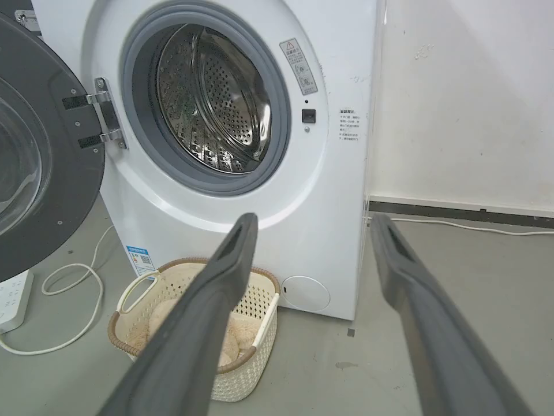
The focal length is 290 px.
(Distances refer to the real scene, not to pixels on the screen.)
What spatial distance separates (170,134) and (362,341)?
63.2 centimetres

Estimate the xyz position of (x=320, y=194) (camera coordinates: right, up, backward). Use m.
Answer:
(0.077, 0.025, -0.496)

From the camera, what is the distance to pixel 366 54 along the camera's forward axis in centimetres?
36.6

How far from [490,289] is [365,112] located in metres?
0.64

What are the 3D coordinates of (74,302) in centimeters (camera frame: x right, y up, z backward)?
(-55.8, -26.0, -82.8)

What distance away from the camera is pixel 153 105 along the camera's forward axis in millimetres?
619

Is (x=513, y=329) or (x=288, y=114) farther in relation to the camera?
(x=513, y=329)

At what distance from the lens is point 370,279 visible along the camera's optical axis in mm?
775

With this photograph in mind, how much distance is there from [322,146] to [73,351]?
2.395 ft

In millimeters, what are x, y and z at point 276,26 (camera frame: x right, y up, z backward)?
(-1, 262, -406)

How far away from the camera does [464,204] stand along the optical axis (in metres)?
0.94

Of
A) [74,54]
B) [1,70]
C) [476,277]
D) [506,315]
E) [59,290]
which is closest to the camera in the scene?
[1,70]

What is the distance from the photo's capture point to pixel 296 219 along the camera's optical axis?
542mm

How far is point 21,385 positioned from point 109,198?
0.43 metres

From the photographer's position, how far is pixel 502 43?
0.69m

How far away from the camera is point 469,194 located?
917 mm

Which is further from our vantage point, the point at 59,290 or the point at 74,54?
the point at 59,290

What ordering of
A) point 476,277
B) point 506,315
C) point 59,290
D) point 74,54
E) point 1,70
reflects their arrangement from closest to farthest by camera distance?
point 1,70 → point 74,54 → point 506,315 → point 476,277 → point 59,290

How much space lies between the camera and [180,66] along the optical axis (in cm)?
64.7

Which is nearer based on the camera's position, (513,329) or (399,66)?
(513,329)

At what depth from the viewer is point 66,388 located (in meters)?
0.61

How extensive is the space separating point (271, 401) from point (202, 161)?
516 mm

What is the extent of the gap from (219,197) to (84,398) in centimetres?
48.0
